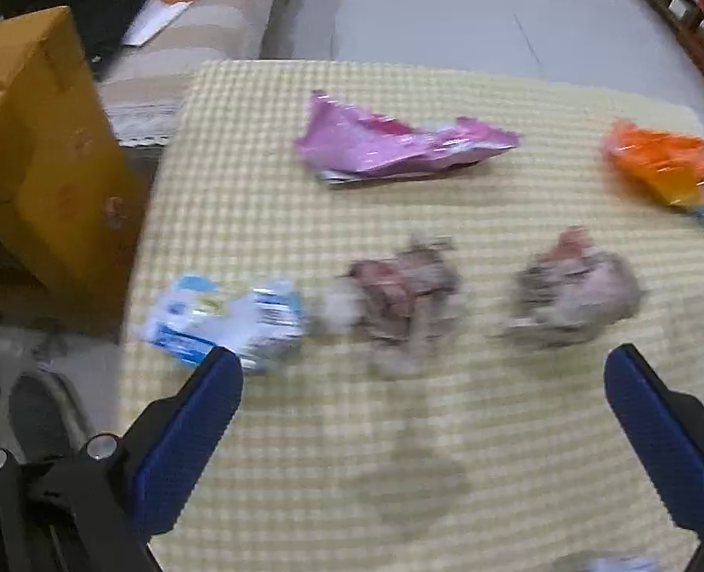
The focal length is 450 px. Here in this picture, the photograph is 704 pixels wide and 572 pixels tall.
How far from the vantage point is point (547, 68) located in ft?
3.586

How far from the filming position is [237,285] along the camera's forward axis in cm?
27.8

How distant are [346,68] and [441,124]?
106mm

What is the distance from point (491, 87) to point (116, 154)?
0.329 metres

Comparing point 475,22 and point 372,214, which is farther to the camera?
point 475,22

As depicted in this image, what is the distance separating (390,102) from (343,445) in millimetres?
271

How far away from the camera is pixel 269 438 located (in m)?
0.240

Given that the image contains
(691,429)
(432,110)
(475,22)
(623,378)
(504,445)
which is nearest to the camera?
(691,429)

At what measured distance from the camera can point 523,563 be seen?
0.684 feet

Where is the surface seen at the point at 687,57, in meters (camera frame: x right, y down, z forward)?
(1.314, -0.881, 1.233)

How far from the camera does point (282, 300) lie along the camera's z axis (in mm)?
234

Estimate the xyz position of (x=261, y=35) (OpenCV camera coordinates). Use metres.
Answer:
(-0.150, -0.370, 0.594)

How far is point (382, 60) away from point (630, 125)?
86.4 cm

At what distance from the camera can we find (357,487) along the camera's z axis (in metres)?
0.230

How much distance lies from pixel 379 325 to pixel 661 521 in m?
0.229

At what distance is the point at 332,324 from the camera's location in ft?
0.733

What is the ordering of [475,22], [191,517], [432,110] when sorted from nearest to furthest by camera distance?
[191,517]
[432,110]
[475,22]

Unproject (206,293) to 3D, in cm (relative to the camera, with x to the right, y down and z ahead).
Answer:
(-8.4, 0.6, 24.8)

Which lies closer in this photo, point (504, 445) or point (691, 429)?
point (691, 429)

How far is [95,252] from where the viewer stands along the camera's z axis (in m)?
0.269

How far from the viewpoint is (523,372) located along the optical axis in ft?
0.852
